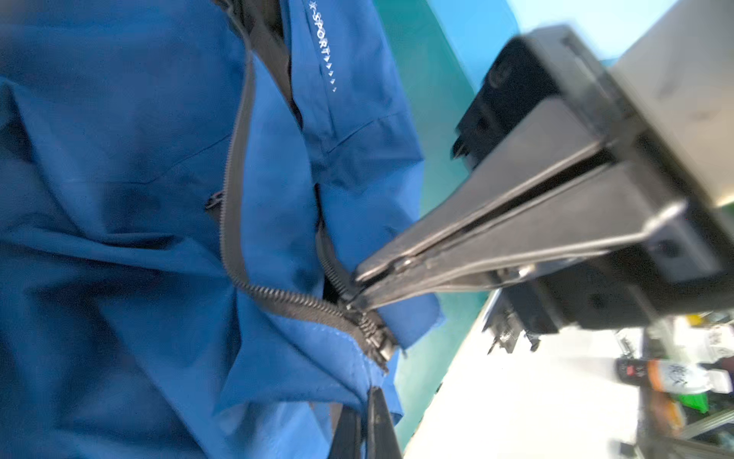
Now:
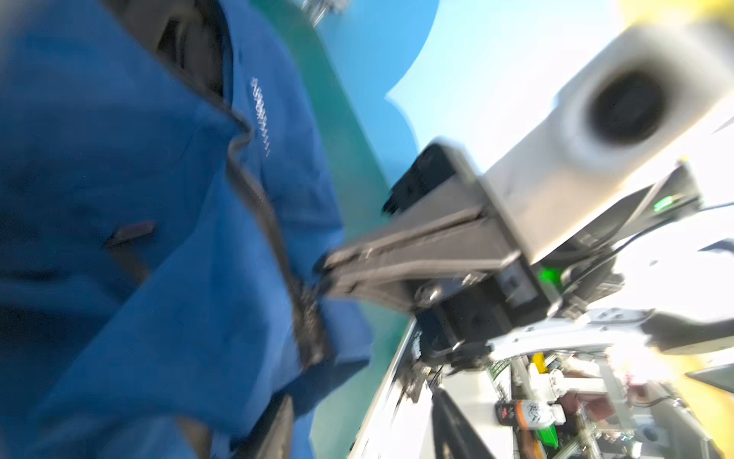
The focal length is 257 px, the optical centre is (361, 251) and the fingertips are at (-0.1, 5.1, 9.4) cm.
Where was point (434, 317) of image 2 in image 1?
[529, 292]
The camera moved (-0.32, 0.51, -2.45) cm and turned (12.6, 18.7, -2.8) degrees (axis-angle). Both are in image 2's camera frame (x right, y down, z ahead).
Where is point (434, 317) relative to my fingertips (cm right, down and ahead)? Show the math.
Same point in image 1: (529, 292)
Lens distortion: small, but non-square pixels can throw off triangulation
Depth by eye ≈ 14.6 cm
Right of the camera ≈ 4.1 cm
Down from the camera ≈ 3.5 cm
From the fingertips = (right, down, depth) − fingertips = (4.1, 3.5, 14.6) − (-0.1, 5.1, 9.4) = (4.2, -1.6, 5.2) cm
Would closing now pinch that exact spot? no
